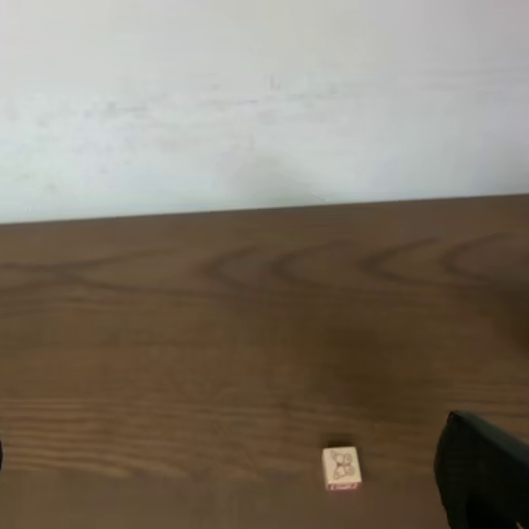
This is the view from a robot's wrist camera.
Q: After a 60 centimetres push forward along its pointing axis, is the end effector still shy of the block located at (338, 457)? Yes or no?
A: no
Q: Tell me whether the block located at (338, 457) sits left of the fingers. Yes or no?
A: no
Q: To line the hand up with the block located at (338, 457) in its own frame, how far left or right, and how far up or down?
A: 11.4 centimetres to the right / 27.7 centimetres down
